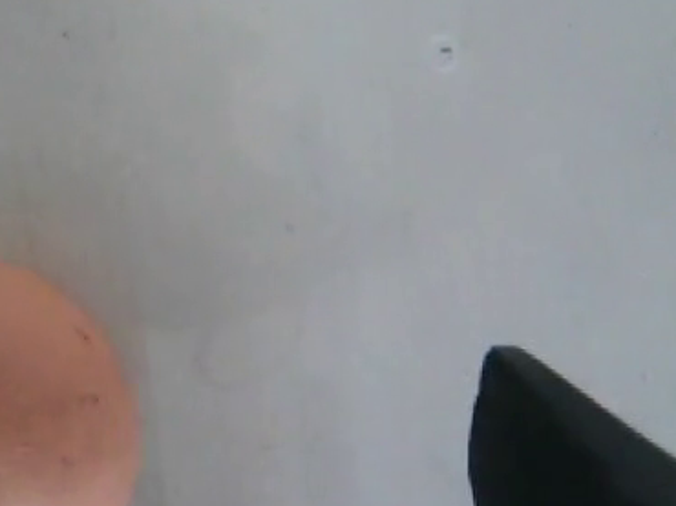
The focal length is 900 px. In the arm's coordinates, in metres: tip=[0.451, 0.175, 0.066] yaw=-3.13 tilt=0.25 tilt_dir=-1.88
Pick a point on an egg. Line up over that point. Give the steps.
Egg: at (26, 428)
Going straight down, the gripper lands at: (179, 293)
Offset right in the image ≈ -0.026 m
Offset up in the image ≈ -0.011 m
Image right, in the arm's axes = (cos(yaw), sin(yaw)) = (cos(-3.13), sin(-3.13)) = (-1.000, -0.012)
Image up, in the arm's axes = (-sin(yaw), cos(yaw)) = (0.012, -1.000)
Move = offset right × image right + offset up × image up = -0.026 × (-1.000, -0.012) + (-0.011) × (0.012, -1.000) = (0.026, 0.011) m
Goal = tip + move = (0.451, 0.175) + (0.026, 0.011) = (0.477, 0.186) m
Length of the move = √(0.026² + 0.011²) = 0.028 m
Already lined up (within 0.02 m)? 0.028 ≥ 0.02, so no
